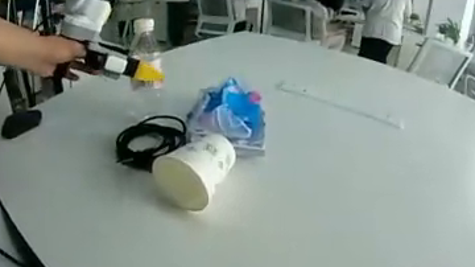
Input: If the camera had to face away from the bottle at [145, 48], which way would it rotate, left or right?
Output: right
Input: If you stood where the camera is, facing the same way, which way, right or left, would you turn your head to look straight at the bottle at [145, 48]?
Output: left
